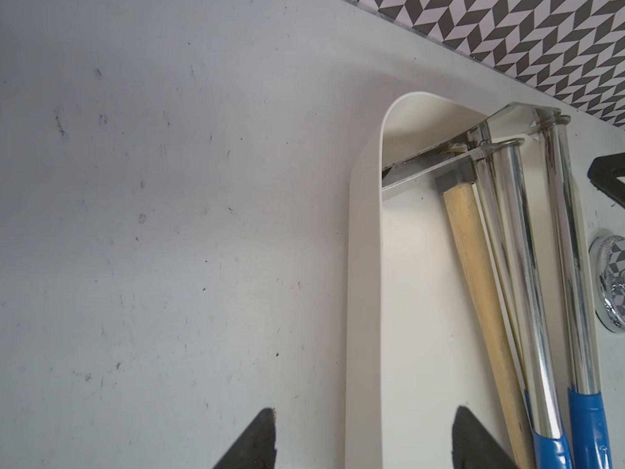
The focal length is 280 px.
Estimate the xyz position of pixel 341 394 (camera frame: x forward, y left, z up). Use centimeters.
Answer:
(24.2, -2.6, -13.1)

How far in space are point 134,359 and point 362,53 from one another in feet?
1.166

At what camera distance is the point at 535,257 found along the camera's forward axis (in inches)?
9.38

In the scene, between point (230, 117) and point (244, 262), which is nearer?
point (244, 262)

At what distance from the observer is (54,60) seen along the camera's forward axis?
8.82 inches

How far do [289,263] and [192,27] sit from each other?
8.34 inches

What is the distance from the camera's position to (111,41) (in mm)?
240

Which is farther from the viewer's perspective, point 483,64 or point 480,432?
point 483,64

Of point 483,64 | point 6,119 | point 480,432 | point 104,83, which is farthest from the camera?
point 483,64

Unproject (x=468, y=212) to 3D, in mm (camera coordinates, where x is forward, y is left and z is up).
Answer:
(273, -159, 20)

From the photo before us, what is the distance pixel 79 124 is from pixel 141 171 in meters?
0.048

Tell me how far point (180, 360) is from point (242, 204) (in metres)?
0.119

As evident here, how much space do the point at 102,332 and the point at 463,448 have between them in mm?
220

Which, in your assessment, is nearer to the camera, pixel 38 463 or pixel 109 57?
pixel 38 463

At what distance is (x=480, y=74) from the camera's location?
0.410 metres

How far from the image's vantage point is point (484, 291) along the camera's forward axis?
26.4 centimetres

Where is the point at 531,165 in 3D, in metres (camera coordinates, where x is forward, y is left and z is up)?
(0.247, -0.204, 0.060)

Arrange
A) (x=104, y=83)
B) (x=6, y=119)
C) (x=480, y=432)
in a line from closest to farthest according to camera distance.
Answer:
1. (x=480, y=432)
2. (x=6, y=119)
3. (x=104, y=83)

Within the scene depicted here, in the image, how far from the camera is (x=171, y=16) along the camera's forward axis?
0.261 meters

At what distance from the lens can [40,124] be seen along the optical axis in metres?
0.213

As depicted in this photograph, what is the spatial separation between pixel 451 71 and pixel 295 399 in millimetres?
430

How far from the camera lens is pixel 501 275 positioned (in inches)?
10.02

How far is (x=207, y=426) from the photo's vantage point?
20.6 centimetres
